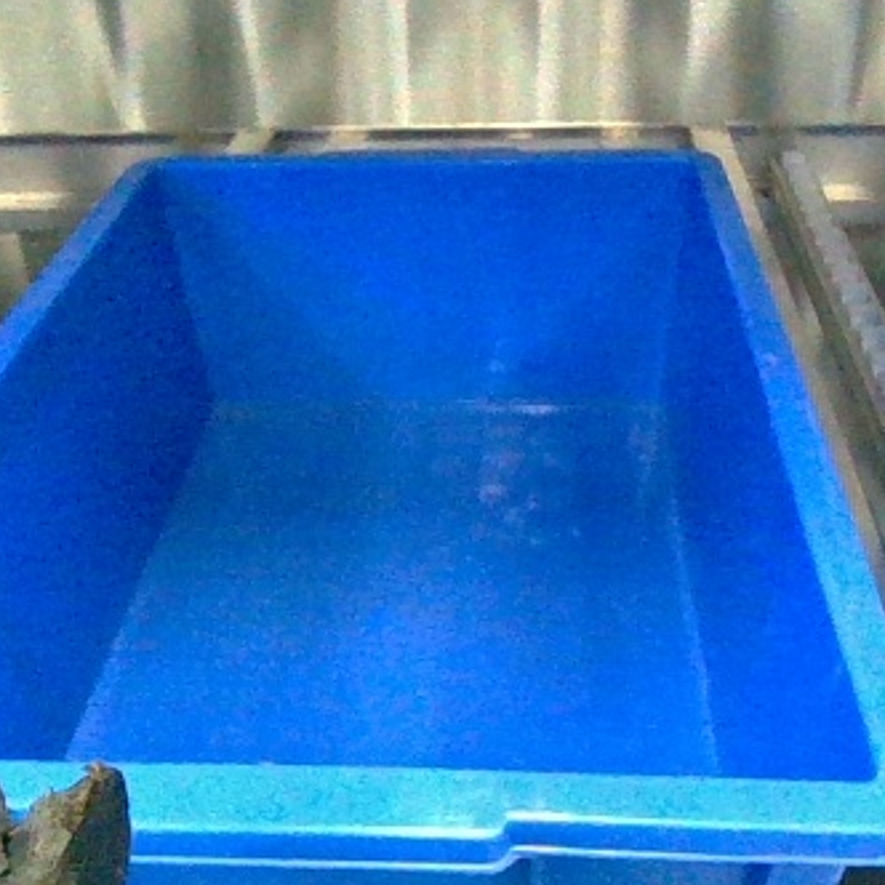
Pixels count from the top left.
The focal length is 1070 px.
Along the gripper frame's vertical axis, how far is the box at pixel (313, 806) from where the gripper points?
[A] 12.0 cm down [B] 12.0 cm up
[A] 12.0 cm down
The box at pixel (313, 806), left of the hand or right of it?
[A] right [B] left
[B] left
